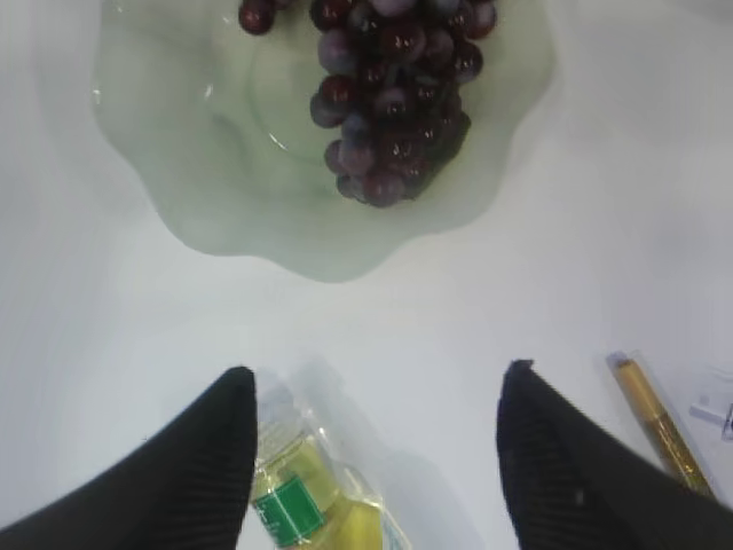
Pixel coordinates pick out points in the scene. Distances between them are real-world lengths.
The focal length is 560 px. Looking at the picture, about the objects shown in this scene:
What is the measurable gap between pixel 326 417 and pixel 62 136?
0.221 m

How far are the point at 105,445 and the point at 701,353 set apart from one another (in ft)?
1.117

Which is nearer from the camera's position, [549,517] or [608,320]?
[549,517]

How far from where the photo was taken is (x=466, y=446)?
32.1cm

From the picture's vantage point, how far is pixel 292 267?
1.060 ft

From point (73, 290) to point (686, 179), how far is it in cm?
35.2

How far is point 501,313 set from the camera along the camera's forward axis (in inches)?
12.61

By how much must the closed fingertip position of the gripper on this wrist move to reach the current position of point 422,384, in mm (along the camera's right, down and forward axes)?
(29, 41, 201)

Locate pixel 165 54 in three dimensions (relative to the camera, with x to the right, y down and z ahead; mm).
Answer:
(-114, -114, 320)

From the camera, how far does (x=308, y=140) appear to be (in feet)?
1.047

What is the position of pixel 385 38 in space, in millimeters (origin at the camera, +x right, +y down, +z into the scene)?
(8, -93, 241)

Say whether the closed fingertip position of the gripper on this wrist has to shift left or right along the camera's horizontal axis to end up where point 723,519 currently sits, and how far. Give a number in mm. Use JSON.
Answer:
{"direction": "right", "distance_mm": 40}

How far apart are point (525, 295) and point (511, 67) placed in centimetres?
12.9

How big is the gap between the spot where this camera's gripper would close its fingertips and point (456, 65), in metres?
0.187

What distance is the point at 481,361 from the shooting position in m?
0.321

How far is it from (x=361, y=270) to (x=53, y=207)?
7.11 inches

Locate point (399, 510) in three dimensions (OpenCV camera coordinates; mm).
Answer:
(18, 144, 321)

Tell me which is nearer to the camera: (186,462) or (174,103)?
(186,462)

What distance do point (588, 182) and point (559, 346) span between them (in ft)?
0.307

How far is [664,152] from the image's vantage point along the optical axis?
31.7cm

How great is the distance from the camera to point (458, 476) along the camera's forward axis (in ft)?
1.052

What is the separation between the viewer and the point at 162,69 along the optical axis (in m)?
0.322

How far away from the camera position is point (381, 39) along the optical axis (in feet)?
0.795

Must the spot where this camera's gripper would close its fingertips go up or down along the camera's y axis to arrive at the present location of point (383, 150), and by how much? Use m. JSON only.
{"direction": "up", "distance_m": 0.079}

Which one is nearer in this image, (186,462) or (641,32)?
(186,462)
